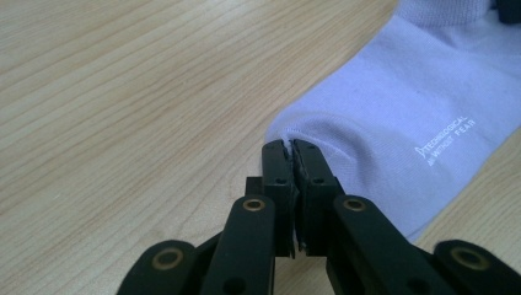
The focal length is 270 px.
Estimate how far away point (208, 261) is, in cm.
6.4
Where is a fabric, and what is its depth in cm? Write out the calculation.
Position in the image: (409, 116)
Endpoints: (359, 52), (482, 163)
Span in pixels = √((482 - 359)² + (163 - 52)²) = 166 px
Physical span ≈ 8.0 cm
Distance from the camera = focal length · physical span / span in pixels = 270 · 8.0 / 166 = 13.0 cm
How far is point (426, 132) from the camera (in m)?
0.12
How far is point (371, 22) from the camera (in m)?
0.17
